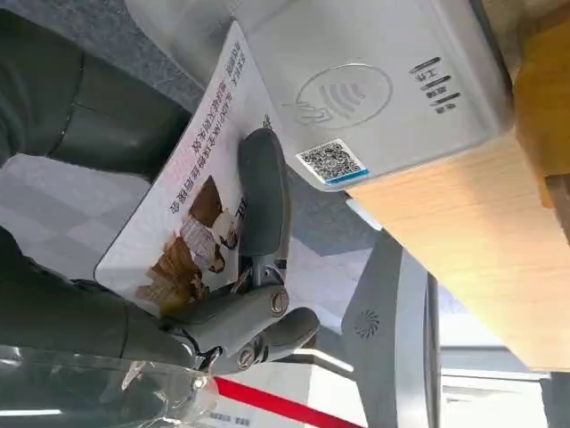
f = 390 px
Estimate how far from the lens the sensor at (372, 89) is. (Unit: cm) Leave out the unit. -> 13.1
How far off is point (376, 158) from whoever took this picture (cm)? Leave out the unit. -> 15.8
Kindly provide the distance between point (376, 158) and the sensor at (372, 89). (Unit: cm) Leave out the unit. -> 3.4
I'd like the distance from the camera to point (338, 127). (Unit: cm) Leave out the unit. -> 14.8
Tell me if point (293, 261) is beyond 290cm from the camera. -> no
